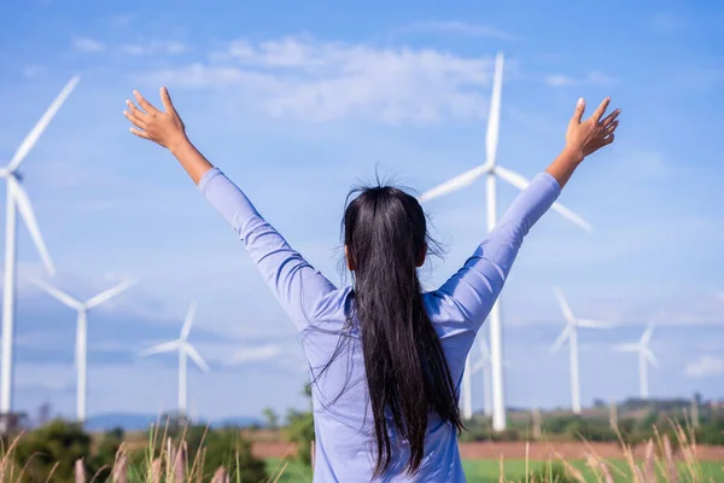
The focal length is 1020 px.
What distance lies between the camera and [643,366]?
52406mm

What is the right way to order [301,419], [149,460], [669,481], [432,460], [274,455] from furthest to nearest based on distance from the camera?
[274,455]
[301,419]
[149,460]
[669,481]
[432,460]

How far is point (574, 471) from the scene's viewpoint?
5.70 meters

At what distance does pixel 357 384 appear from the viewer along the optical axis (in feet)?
10.4

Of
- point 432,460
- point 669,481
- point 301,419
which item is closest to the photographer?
point 432,460

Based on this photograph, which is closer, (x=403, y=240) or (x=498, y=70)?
(x=403, y=240)

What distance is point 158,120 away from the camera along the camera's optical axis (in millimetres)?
3912

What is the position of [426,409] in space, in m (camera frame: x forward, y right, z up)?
(3.14, 0.20, -0.52)

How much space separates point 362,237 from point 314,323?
1.09ft

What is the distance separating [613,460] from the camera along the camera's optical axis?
866 cm

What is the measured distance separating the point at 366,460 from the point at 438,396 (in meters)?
0.30

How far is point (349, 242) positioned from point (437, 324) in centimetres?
43

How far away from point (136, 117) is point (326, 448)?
5.29 feet

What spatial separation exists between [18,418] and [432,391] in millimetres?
36402

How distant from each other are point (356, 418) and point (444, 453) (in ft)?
0.98

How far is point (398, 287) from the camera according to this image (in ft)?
10.5

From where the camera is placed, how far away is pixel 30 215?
35312 millimetres

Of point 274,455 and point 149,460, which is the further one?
point 274,455

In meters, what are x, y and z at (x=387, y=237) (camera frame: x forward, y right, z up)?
(3.26, 0.08, 0.01)

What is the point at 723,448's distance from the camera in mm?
10492

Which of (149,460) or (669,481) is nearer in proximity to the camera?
(669,481)

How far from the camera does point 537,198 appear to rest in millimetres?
3668

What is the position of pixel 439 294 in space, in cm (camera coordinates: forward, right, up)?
(328, 25, -17)
